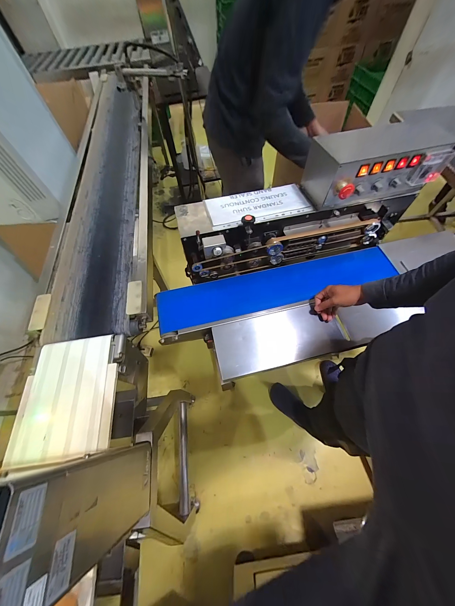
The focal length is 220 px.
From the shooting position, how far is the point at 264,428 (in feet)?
3.880

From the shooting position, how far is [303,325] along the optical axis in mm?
611

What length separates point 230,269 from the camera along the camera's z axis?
688 millimetres

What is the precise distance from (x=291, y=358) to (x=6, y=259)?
5.938ft

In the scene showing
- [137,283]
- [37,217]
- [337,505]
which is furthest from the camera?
[37,217]

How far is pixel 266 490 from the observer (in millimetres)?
1053

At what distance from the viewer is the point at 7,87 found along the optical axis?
112.5 centimetres

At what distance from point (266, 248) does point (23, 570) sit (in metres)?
0.698

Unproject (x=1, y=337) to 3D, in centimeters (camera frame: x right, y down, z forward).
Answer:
(-134.1, 20.7, 128.1)

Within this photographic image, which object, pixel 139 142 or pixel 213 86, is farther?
pixel 139 142

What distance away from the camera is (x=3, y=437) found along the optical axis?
3.833 ft

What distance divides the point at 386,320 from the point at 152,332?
122.4 centimetres

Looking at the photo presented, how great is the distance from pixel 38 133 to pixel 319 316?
197.1cm

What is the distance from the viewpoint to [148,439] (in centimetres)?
63.9

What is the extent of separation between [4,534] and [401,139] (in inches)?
70.50

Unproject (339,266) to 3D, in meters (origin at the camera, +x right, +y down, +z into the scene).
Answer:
(0.366, -0.119, 0.701)

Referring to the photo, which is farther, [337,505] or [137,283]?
[337,505]

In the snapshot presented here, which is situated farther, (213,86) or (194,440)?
(194,440)

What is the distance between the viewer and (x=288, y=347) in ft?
1.926

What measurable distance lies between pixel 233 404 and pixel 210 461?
295 mm

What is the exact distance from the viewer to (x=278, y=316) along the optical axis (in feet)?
2.042

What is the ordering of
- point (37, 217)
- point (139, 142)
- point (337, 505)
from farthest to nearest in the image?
point (139, 142), point (37, 217), point (337, 505)

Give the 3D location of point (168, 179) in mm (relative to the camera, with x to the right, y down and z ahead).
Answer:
(-596, -1253, 2189)
